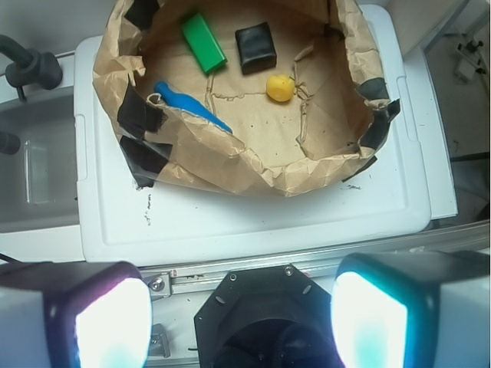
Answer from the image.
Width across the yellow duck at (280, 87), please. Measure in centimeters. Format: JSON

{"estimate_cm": 3.1}

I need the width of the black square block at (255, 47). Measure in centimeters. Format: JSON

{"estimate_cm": 4.0}

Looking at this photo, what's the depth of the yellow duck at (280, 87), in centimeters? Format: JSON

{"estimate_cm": 27.5}

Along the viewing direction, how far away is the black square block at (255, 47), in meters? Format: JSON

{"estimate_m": 0.283}

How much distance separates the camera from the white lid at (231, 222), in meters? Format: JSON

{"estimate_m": 0.288}

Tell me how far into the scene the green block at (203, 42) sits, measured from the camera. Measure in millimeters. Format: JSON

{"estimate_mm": 285}

